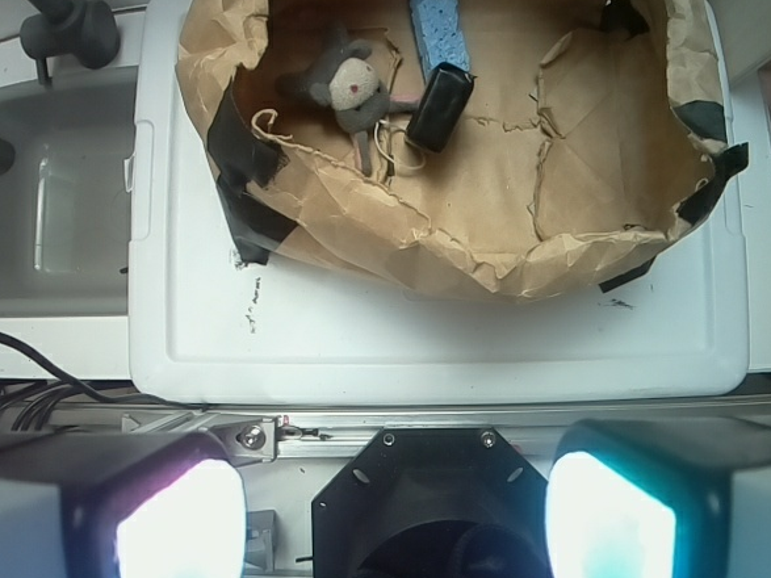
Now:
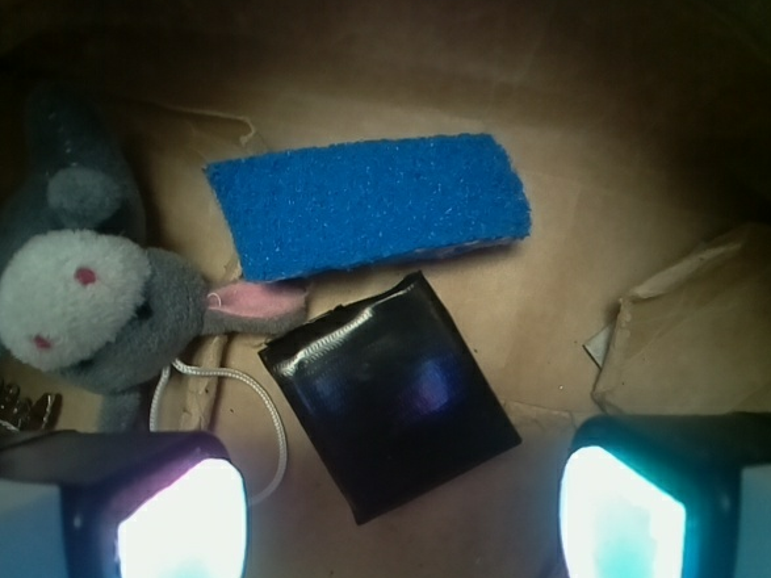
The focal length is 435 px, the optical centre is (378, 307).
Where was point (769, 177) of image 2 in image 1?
[589, 14]
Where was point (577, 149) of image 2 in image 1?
[509, 21]
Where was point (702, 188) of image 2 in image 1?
[563, 26]
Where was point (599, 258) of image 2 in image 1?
[527, 60]
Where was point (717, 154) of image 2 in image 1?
[566, 10]
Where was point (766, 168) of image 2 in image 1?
[587, 11]
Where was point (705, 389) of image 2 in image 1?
[583, 101]
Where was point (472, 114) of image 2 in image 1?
[465, 17]
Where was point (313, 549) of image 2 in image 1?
[441, 190]
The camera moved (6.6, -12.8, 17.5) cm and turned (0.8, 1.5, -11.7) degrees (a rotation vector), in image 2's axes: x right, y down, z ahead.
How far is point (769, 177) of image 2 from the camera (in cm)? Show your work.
Same point in image 1: (589, 14)
Lens distortion: too large to triangulate
Depth by eye ≈ 11.0 cm
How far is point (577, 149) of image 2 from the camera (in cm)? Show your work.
Same point in image 1: (509, 21)
Lens distortion: too large to triangulate
Depth by eye ≈ 11.7 cm
